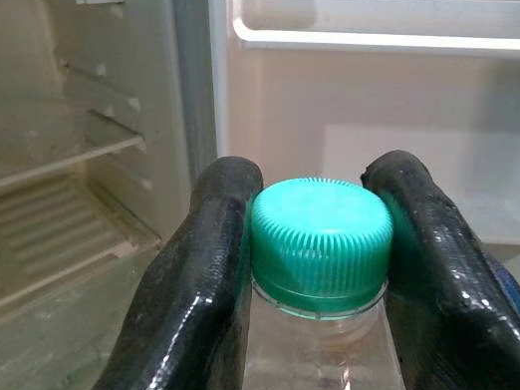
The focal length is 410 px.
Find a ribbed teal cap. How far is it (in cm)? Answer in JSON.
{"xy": [320, 231], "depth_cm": 7.2}
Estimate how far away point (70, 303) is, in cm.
56.1
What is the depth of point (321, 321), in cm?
7.6
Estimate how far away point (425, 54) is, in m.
0.348
